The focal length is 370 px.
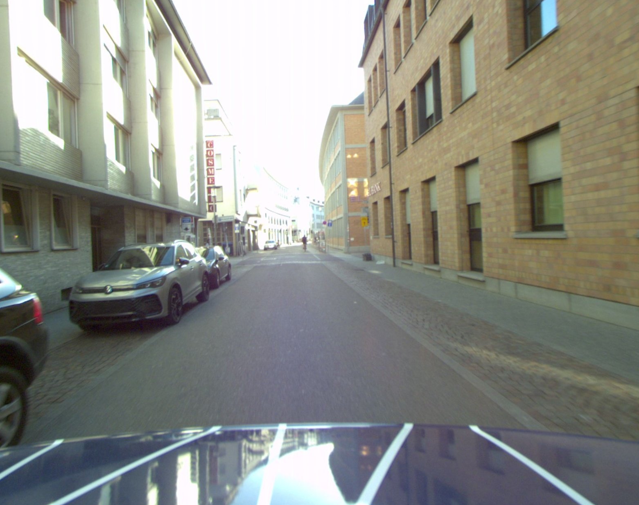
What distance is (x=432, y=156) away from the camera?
13.2 m

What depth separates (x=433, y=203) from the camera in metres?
14.2

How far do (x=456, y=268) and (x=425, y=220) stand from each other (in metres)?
3.28

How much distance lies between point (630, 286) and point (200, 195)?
2163 centimetres

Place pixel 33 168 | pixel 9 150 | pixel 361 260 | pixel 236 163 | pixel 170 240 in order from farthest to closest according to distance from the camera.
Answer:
1. pixel 236 163
2. pixel 361 260
3. pixel 170 240
4. pixel 33 168
5. pixel 9 150

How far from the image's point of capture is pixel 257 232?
179 ft

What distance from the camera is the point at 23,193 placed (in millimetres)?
7758

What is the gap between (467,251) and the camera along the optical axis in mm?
11623

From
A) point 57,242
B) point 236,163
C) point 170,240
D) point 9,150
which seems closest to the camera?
point 9,150

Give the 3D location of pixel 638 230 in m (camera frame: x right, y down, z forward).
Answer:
(4.45, -0.32, 5.71)

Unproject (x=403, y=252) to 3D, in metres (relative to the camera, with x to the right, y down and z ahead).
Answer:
(3.78, -0.05, 17.64)

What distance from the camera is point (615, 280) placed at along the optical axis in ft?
20.1

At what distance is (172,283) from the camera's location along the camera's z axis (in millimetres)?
6984

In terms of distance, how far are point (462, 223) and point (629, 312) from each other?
5.99 meters

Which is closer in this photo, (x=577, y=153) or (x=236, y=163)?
(x=577, y=153)

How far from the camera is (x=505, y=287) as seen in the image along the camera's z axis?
9.08 meters

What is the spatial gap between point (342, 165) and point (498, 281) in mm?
27584

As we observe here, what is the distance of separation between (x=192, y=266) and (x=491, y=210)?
7453 millimetres

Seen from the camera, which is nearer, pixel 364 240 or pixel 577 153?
pixel 577 153

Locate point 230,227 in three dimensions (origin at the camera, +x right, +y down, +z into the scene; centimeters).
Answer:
(-927, -256, 3729)

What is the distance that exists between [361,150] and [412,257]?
863 inches

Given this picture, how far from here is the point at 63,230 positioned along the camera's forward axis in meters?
9.69

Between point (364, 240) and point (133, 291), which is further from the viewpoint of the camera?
point (364, 240)
